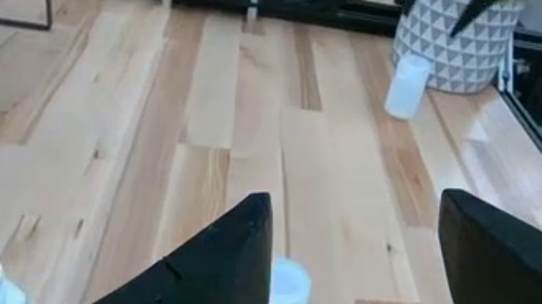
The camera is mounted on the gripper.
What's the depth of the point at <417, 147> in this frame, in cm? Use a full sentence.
The camera is separated from the point at <417, 147> by 50.9 cm.
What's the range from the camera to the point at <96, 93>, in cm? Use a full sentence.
The range from the camera to the point at <96, 93> is 49.0 cm.
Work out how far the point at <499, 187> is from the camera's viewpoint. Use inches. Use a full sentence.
In camera coordinates, the point at <499, 187> has a depth of 18.8 in.
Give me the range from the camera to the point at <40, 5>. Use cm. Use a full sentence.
The point at <40, 5> sits 60.8 cm from the camera.
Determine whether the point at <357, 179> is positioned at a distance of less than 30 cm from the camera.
no
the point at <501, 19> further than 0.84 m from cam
no
